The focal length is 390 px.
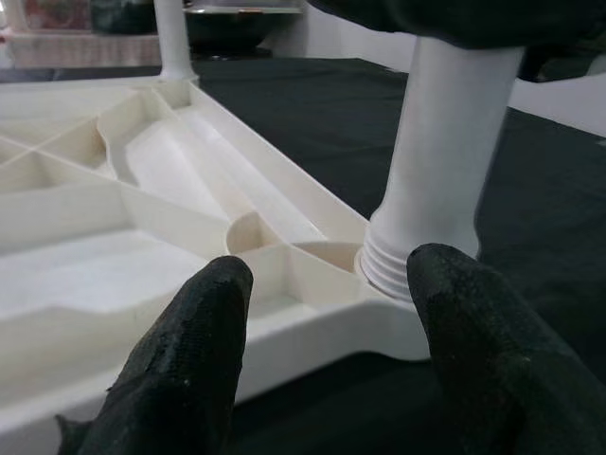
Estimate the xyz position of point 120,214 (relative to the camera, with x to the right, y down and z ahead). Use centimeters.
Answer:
(-12.3, -0.6, 24.9)

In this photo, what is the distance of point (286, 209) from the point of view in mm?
275

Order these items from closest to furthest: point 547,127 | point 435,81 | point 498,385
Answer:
point 498,385, point 435,81, point 547,127

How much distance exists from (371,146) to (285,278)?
10.89 inches

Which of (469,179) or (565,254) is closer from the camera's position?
(469,179)

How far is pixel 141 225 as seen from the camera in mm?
247

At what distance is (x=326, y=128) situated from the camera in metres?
0.49

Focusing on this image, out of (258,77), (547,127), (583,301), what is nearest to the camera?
(583,301)

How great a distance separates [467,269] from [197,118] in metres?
0.43

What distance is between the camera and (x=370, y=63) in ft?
2.84

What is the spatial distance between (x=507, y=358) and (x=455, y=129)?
111 mm

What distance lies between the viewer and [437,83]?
0.481 ft

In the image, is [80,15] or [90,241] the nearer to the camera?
[90,241]

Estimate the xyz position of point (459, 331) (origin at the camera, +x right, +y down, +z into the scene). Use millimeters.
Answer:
(28, 20, 72)

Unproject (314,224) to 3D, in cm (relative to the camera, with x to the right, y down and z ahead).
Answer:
(0.4, 0.0, 25.7)

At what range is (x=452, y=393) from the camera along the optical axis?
7.1cm

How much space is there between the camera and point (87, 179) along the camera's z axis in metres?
0.26

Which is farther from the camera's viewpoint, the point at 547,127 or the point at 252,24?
the point at 252,24

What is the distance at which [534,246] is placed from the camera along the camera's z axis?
0.929 ft

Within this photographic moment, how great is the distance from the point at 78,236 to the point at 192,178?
95mm

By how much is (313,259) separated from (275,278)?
2.3cm

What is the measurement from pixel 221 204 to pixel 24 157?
0.462 ft

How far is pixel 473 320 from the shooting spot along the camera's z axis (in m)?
0.07
